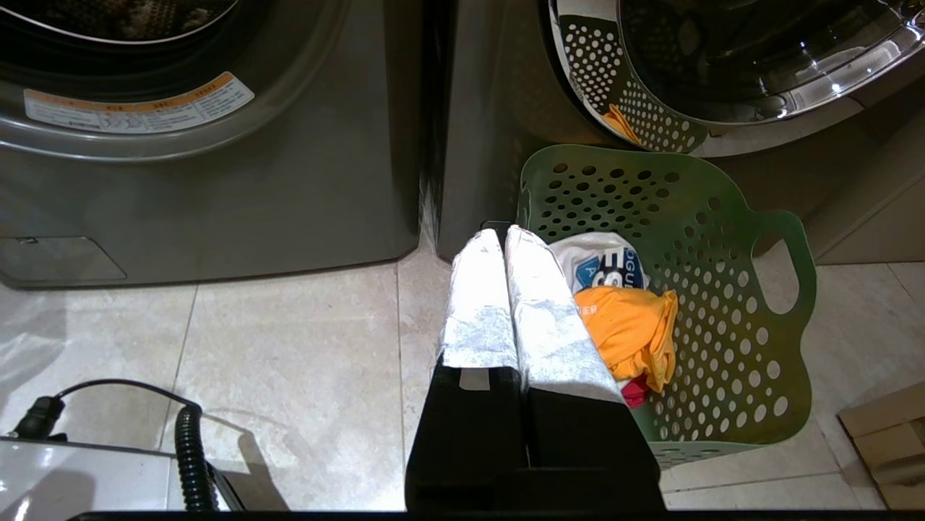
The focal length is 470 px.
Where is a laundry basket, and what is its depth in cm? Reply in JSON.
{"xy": [730, 289], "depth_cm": 59.9}
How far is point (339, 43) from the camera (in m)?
0.49
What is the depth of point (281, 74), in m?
0.53
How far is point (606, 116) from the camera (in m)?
0.56
